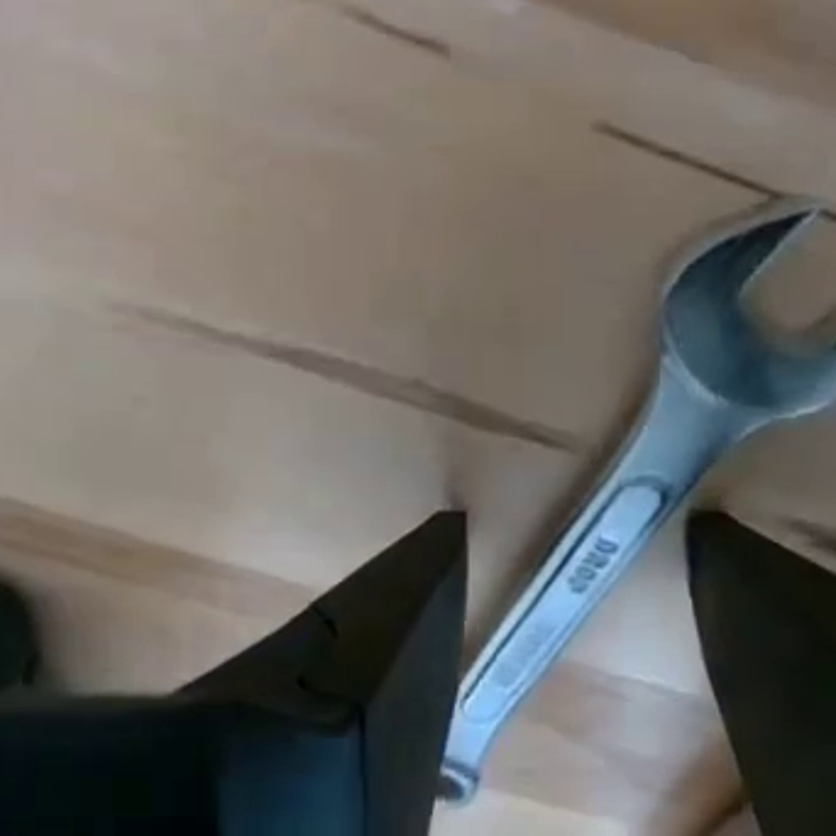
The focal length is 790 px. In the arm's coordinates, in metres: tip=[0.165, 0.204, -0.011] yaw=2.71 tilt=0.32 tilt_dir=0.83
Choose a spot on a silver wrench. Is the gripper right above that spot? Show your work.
Silver wrench: pixel (663, 475)
Where the gripper would land: (582, 534)
Error right in the picture ≈ 0.009 m
Error up in the picture ≈ 0.019 m
Picture right, in the arm's axes = (cos(yaw), sin(yaw)) = (cos(2.71), sin(2.71)) = (-0.908, 0.418)
Picture up, in the arm's axes = (-sin(yaw), cos(yaw)) = (-0.418, -0.908)
Move = error right × picture right + error up × picture up = 0.009 × (-0.908, 0.418) + 0.019 × (-0.418, -0.908) = (-0.016, -0.013) m
New position = tip + move = (0.165, 0.204) + (-0.016, -0.013) = (0.149, 0.191) m
Distance to move = √((-0.016)² + (-0.013)²) = 0.021 m
Lined up (within 0.02 m)? 0.021 ≥ 0.02, so no
